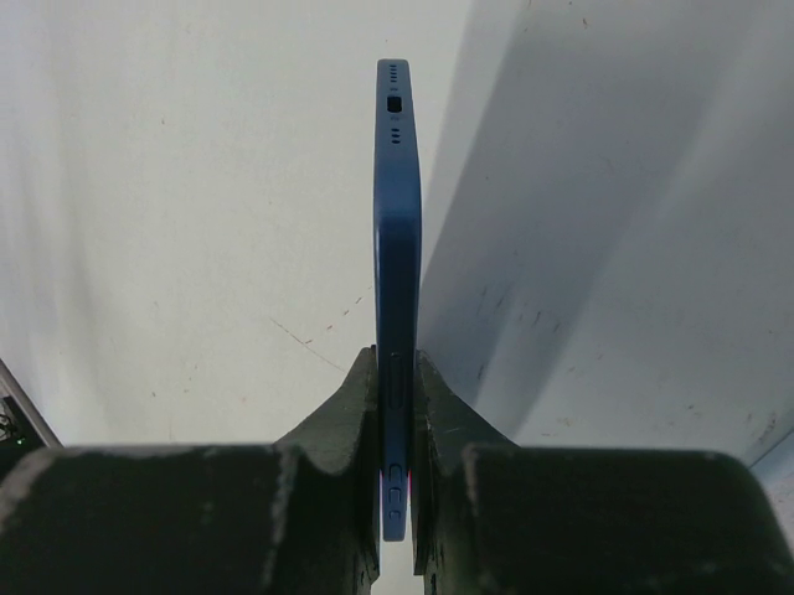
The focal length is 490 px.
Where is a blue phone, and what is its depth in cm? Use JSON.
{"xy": [398, 192], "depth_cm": 8.1}
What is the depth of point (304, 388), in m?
0.263
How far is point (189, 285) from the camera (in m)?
0.315
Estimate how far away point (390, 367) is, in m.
0.100
